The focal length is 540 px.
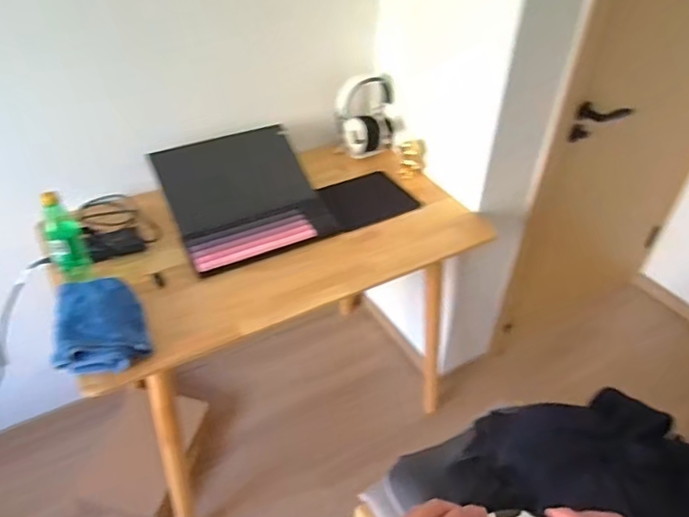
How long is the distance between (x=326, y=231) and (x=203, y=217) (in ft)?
1.048

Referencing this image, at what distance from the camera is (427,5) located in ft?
4.459

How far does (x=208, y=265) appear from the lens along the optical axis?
1.226 m

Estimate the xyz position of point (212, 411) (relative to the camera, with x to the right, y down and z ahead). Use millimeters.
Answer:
(-457, 530, 1867)

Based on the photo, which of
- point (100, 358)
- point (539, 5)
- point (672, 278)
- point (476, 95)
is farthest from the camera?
point (672, 278)

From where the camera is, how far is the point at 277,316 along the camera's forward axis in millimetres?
1142

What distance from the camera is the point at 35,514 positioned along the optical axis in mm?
1505

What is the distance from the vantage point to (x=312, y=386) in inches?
81.19

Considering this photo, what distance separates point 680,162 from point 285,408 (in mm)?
1716

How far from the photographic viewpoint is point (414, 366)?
2163 mm

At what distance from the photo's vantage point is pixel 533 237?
1827mm

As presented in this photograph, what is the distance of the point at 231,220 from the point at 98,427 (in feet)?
2.763

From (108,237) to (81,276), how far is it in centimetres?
13.8

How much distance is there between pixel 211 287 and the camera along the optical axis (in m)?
1.175

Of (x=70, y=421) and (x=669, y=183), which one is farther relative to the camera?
(x=669, y=183)

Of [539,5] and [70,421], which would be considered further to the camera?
[70,421]

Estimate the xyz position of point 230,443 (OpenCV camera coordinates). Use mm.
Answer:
(-402, 649, 1901)

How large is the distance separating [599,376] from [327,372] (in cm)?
100.5

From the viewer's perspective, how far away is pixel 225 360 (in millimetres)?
1899

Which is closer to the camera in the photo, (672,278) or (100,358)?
(100,358)

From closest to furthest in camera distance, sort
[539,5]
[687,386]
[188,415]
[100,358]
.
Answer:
[100,358]
[539,5]
[188,415]
[687,386]

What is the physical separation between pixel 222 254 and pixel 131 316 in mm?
257

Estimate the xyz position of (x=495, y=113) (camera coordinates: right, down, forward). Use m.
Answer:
(0.367, -0.352, 1.315)
